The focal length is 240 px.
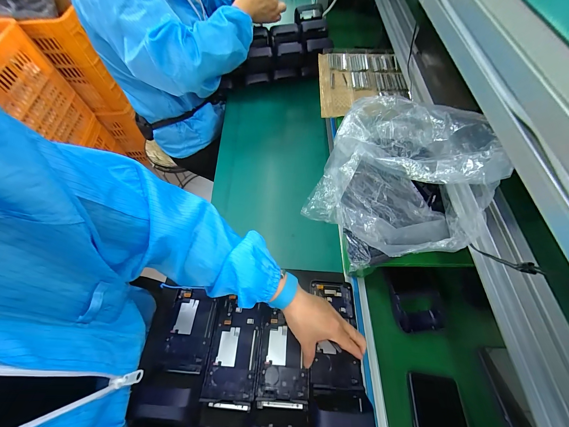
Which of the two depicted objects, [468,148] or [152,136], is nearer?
[468,148]

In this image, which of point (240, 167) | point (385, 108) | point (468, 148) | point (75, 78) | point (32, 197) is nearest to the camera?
point (32, 197)

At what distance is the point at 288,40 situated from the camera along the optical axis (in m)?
0.669

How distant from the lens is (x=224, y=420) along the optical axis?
1.105 ft

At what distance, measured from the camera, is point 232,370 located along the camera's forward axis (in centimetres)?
38.4

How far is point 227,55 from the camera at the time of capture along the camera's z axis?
53.6 centimetres

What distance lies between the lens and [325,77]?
630 mm

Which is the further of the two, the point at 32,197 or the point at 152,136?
the point at 152,136

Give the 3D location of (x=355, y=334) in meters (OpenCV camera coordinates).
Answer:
(0.113, 0.192, 0.379)

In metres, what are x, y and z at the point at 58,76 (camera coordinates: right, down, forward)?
(-0.985, -0.598, 1.047)

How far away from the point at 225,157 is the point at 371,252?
0.537 m

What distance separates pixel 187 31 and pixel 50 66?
98.2cm

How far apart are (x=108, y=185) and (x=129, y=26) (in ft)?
1.454

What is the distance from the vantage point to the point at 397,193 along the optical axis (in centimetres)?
37.7

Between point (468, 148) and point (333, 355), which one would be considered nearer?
point (468, 148)

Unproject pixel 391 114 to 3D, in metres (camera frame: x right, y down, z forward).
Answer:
(0.146, -0.136, 0.329)

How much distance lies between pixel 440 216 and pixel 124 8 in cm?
71.1

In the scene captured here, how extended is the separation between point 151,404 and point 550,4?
0.726m

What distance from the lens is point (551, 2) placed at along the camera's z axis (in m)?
0.294

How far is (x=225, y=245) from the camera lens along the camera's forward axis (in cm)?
32.5

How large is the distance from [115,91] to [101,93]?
6.7 centimetres

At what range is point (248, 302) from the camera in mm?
329

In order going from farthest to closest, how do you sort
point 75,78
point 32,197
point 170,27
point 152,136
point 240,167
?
point 75,78
point 152,136
point 240,167
point 170,27
point 32,197
